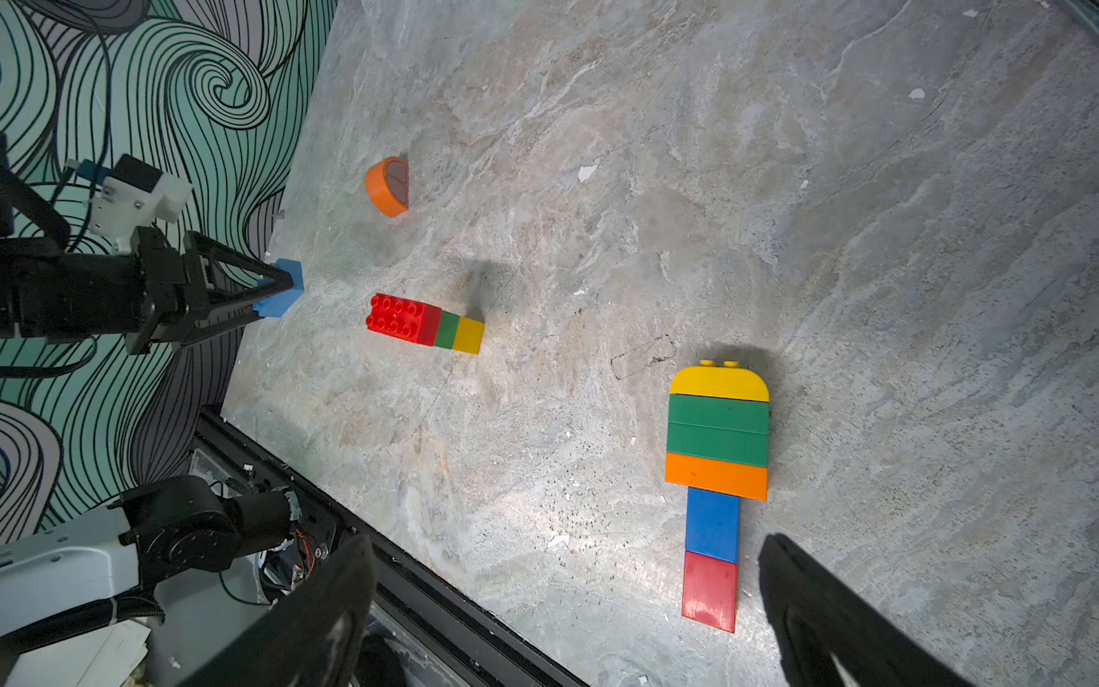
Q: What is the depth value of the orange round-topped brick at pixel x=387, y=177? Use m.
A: 0.468
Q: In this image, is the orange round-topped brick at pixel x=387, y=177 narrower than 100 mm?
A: Yep.
